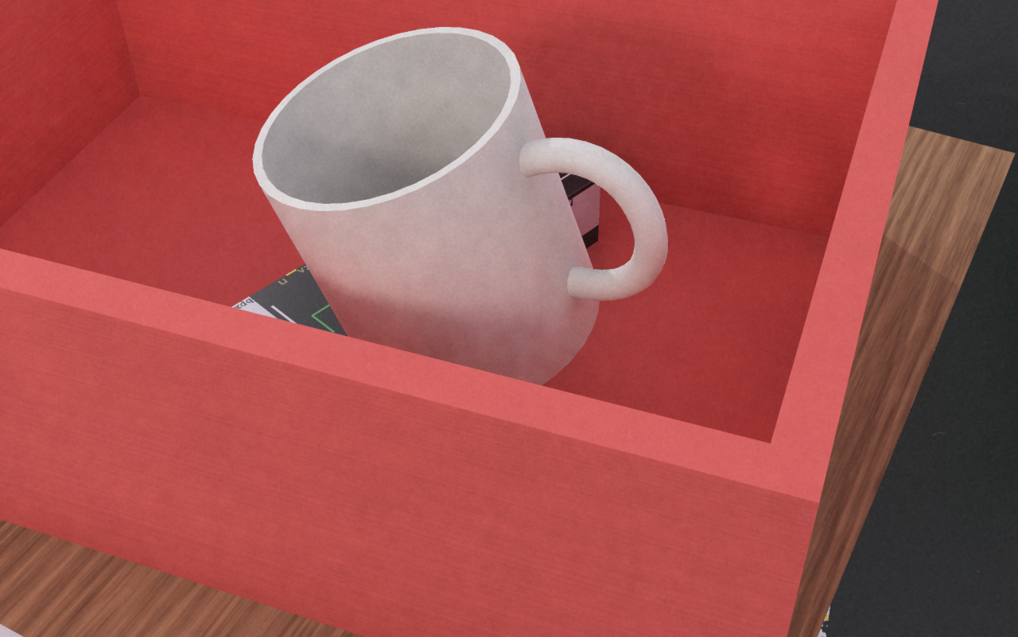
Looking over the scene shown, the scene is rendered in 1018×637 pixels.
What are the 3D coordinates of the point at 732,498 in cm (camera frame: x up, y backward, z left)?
(-4.2, -29.2, -5.2)

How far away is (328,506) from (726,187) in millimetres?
258

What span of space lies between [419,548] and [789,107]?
0.25 metres

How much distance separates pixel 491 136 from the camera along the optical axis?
0.35 metres

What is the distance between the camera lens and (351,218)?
1.135 ft

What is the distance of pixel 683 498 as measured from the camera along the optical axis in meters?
0.30

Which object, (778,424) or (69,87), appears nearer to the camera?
(778,424)

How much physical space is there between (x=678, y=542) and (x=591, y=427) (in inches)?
1.50

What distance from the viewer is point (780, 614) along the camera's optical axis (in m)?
0.32

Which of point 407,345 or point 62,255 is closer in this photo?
point 407,345

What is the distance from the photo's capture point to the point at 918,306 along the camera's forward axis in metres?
0.51

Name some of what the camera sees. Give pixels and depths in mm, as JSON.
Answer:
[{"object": "mug", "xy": [460, 228], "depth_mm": 353}]

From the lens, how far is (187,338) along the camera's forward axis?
32.7 cm

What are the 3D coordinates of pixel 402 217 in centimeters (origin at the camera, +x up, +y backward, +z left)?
(2.8, -34.5, 2.9)

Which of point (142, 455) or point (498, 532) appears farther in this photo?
point (142, 455)

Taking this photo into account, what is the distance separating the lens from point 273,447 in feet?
1.14

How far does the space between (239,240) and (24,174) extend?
10.6cm

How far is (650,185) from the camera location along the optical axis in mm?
552
